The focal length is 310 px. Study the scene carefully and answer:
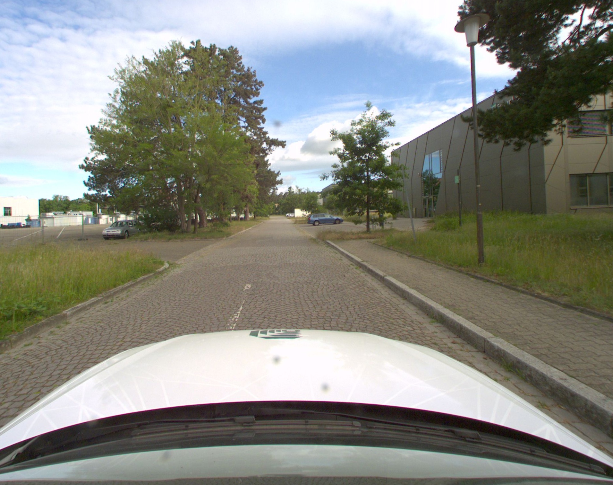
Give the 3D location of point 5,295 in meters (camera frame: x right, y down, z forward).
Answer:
(-4.86, 0.86, 4.60)

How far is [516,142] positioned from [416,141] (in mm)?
30124

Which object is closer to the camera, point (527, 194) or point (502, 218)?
point (502, 218)

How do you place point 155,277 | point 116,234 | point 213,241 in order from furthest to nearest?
point 116,234, point 213,241, point 155,277

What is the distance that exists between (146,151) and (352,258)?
62.7ft

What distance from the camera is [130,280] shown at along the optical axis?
7576 millimetres

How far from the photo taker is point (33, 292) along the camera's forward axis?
504cm

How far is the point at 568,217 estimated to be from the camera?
66.0ft

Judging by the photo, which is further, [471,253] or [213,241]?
[213,241]

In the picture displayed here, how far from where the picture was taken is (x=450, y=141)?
106 feet

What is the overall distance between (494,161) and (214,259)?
25.0m

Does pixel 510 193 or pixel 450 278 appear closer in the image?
pixel 450 278

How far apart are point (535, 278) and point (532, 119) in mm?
6494

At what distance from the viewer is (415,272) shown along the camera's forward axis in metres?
7.54

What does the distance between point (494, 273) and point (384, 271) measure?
2.14 metres

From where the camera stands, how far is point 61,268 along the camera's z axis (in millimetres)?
6442

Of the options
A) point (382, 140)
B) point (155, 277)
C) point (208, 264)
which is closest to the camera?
point (155, 277)

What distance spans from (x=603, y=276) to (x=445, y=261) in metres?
2.92

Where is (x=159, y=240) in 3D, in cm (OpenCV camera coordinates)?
(-1004, -10, 2017)

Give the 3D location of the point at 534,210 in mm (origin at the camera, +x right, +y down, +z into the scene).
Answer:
(15351, -2299, 23086)

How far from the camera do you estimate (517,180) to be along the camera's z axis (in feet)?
79.4

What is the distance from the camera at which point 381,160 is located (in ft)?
55.1

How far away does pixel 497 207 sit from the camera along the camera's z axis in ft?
75.1
